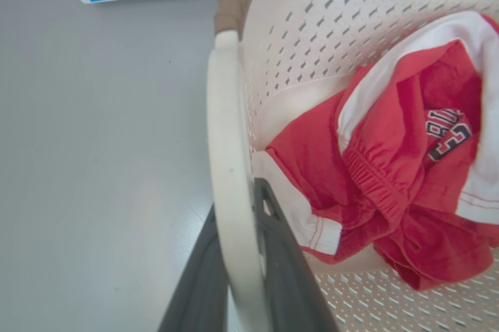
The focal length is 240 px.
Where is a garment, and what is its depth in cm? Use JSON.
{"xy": [396, 172], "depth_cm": 15.2}
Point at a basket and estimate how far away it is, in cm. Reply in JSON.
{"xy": [303, 30], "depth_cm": 15.4}
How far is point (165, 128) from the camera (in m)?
0.23
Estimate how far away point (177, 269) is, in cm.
22.5
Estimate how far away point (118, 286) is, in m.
0.22
